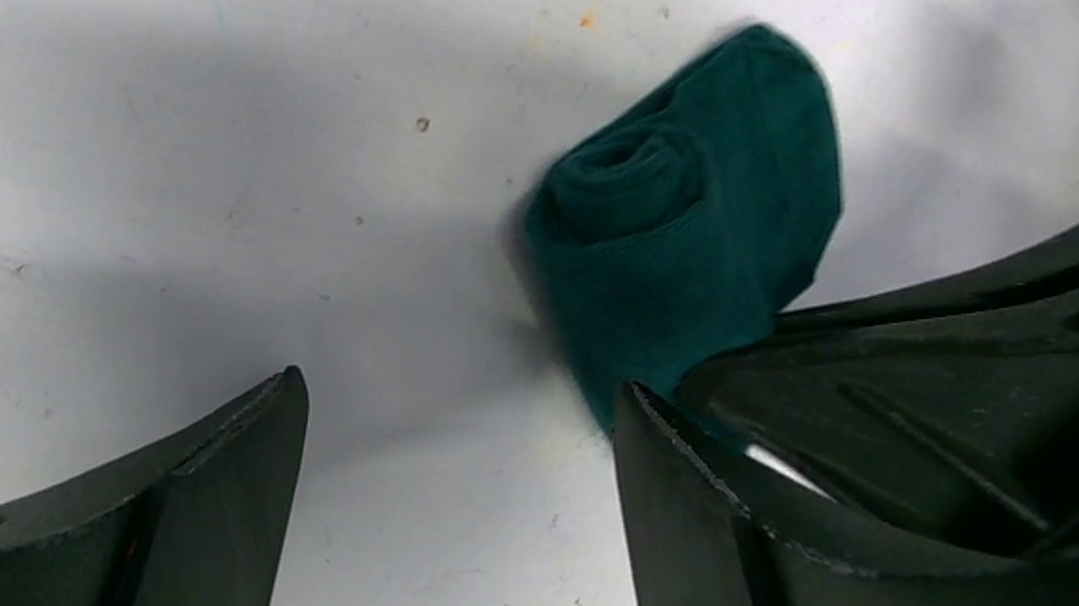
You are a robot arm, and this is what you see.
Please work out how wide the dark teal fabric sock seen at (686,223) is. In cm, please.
6.0 cm.
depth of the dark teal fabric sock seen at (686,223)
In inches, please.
6.1 in.
